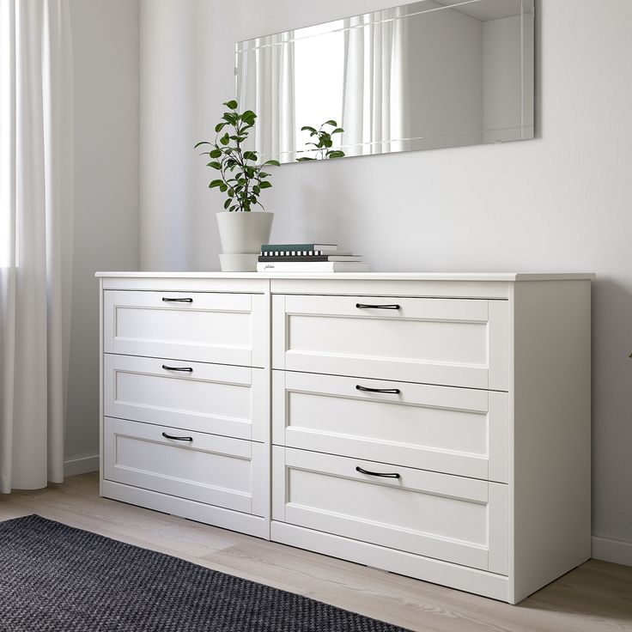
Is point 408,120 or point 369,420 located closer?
point 369,420

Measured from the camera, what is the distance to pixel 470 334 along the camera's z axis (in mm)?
2057

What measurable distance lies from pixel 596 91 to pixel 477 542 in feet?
4.40

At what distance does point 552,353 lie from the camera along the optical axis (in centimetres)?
214

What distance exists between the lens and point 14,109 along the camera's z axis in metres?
2.99

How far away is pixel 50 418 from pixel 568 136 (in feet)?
7.11

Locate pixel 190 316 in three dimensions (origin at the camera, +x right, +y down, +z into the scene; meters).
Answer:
(-0.43, 0.00, 2.73)

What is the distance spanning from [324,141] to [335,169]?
113mm

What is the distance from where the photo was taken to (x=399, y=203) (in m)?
2.76

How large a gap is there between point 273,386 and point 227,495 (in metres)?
0.42

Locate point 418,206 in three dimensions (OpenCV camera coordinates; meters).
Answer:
(0.35, -0.37, 2.71)

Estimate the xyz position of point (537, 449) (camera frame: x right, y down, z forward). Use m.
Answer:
(0.58, 0.35, 2.08)

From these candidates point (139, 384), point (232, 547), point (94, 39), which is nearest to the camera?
point (232, 547)

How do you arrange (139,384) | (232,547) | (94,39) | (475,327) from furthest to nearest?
(94,39) → (139,384) → (232,547) → (475,327)

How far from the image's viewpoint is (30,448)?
304 centimetres

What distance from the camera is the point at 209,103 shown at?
335 cm

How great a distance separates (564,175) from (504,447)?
898 mm

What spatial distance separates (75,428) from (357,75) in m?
1.88

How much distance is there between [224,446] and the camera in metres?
2.62

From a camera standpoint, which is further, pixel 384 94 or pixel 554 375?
pixel 384 94

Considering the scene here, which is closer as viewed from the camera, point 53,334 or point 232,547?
point 232,547

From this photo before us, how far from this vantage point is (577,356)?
2.27 m

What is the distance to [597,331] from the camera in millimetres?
2357
